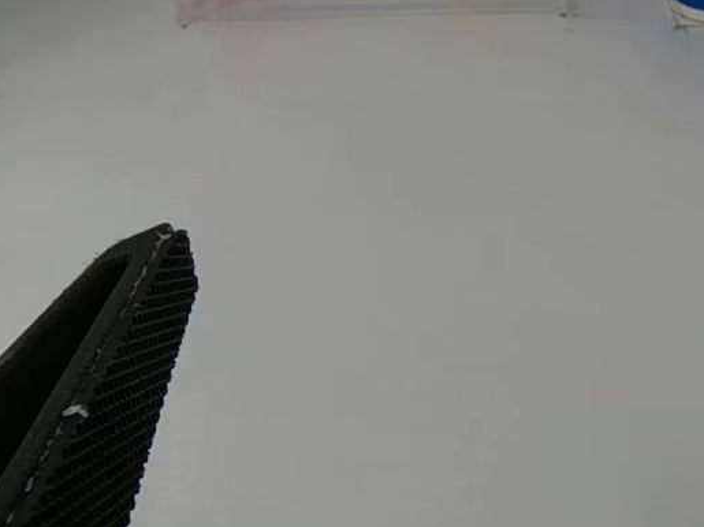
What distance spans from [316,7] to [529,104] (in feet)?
0.575

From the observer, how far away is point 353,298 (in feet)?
1.090

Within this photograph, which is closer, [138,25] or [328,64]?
[328,64]

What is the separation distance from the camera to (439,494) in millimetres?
256

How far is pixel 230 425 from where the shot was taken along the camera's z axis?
11.35 inches

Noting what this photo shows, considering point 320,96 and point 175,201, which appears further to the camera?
point 320,96

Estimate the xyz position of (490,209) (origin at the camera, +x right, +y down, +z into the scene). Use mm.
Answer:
(58, -22, 370)

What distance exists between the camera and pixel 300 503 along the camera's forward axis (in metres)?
0.261

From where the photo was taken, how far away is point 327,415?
287mm

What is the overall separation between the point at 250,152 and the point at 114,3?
22.7cm

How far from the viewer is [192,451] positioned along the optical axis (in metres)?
0.282

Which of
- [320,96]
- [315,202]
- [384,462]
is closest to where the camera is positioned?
[384,462]

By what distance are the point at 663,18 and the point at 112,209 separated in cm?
32.9

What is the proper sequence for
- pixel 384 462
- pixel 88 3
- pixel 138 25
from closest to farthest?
pixel 384 462 < pixel 138 25 < pixel 88 3

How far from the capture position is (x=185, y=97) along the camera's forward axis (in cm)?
47.7

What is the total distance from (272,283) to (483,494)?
12.8 cm

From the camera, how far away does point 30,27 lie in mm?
570

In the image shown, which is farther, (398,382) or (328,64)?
(328,64)

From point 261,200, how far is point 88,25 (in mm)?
243

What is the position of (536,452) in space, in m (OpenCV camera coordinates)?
(0.056, 0.058, 0.265)

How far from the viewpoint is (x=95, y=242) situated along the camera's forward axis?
378mm

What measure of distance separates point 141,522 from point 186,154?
211mm

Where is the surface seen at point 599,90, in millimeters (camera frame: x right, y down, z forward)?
(127, -88, 445)
